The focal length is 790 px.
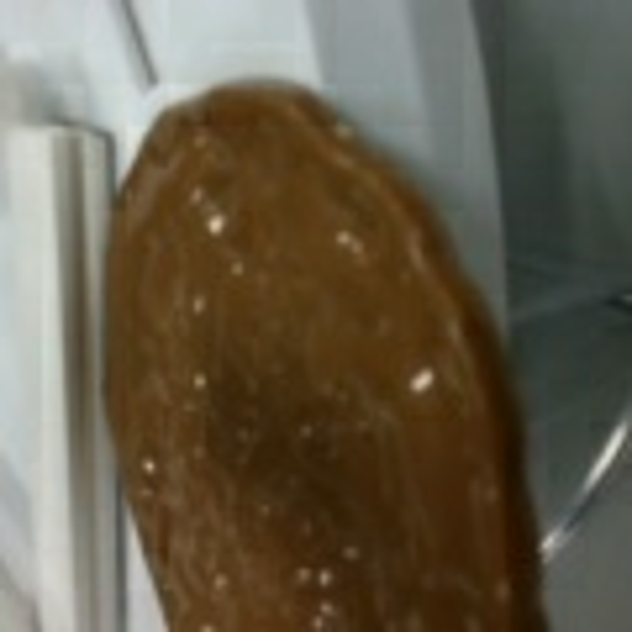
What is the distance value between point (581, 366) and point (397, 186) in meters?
0.109

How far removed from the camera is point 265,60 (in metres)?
0.073

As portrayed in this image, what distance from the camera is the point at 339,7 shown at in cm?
6.4

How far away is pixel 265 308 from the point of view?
7.2 cm

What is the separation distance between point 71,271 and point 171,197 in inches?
1.02

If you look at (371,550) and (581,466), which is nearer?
(371,550)

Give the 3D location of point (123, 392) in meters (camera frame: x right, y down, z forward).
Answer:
(-0.028, 0.006, 0.101)

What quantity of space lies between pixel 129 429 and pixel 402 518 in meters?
0.052

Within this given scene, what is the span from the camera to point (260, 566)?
0.082 meters

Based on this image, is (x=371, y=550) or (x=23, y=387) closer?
(x=371, y=550)

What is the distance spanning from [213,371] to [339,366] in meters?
0.022

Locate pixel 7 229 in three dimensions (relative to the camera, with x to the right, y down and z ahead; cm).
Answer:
(-5.0, -1.7, 12.0)

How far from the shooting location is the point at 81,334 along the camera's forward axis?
0.104m

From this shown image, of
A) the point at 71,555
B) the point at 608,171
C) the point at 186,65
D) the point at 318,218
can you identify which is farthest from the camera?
the point at 608,171

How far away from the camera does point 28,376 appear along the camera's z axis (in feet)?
0.359

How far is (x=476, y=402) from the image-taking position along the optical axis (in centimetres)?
5.2

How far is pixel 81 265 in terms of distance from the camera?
10.2 centimetres

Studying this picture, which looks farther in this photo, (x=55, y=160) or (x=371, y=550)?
(x=55, y=160)

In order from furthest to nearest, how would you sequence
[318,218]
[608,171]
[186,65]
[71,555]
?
[608,171], [71,555], [186,65], [318,218]

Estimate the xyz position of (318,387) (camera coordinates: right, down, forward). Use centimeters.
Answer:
(-0.2, 0.4, 6.8)

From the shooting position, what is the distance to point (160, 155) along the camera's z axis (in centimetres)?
8.2

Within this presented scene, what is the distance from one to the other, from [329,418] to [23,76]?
0.209ft

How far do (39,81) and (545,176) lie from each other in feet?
0.296
